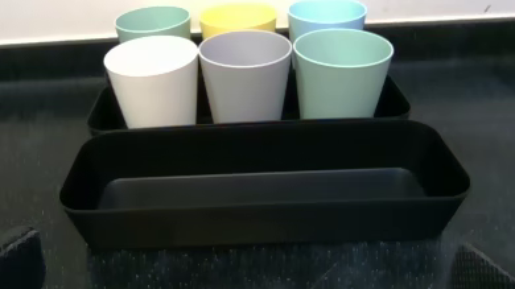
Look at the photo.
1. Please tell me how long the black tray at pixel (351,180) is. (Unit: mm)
My estimate is 261mm.
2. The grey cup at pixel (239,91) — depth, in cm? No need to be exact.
Around 34cm.
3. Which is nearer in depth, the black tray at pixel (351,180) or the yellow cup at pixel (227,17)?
the black tray
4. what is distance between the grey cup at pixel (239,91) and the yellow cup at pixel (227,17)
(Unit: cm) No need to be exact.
They're about 11cm apart.
